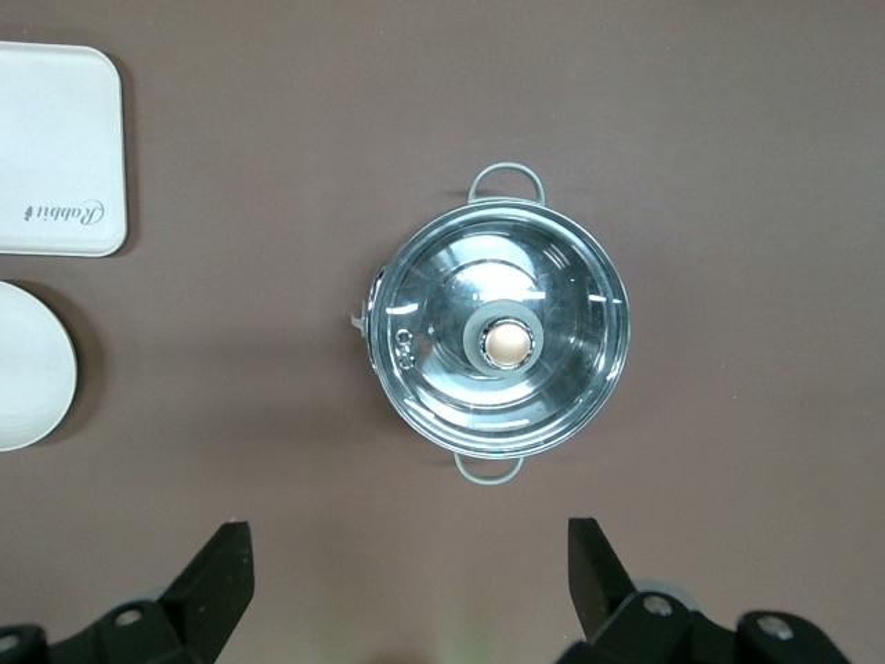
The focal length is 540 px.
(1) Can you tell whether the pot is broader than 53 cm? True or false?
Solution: false
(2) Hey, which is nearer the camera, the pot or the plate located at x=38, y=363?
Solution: the pot
